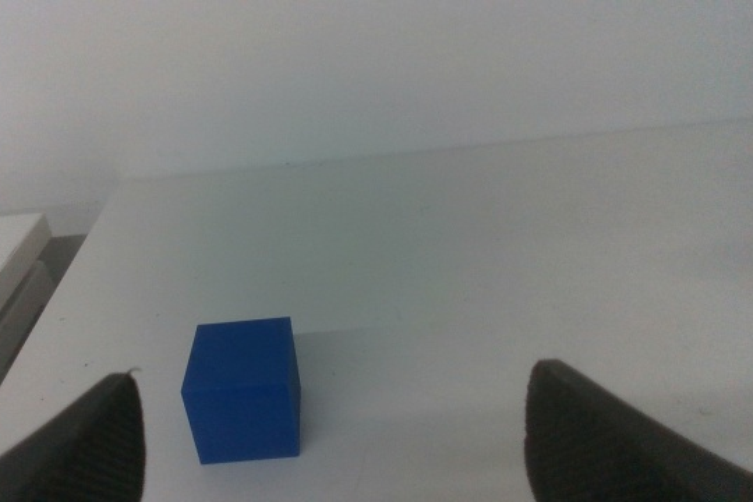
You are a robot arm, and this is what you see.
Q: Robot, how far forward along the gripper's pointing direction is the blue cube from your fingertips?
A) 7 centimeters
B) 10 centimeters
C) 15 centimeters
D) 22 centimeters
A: C) 15 centimeters
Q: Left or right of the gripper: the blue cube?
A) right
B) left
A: B) left
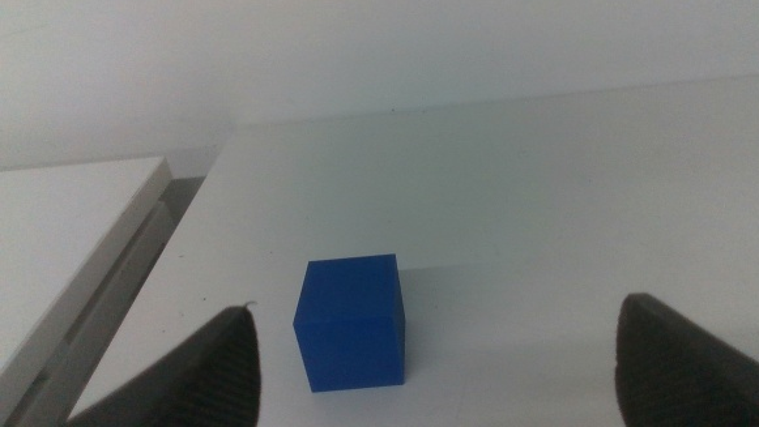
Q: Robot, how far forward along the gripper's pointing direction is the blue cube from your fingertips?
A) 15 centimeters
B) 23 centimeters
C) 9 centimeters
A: A) 15 centimeters
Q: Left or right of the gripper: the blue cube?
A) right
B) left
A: B) left
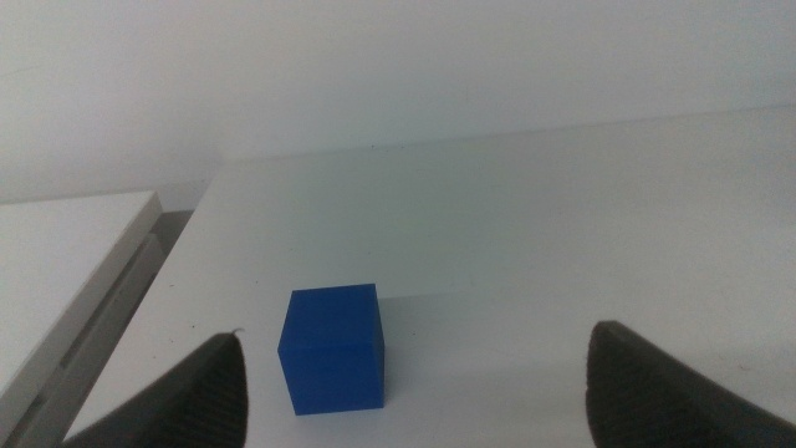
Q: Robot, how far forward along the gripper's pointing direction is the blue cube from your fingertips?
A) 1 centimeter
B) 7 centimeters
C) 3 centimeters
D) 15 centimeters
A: D) 15 centimeters
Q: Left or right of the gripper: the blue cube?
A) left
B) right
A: A) left
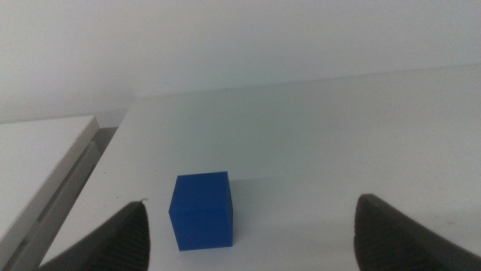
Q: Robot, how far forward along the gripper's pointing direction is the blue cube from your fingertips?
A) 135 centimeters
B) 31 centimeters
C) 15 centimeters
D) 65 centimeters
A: C) 15 centimeters
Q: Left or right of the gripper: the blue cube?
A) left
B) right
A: A) left
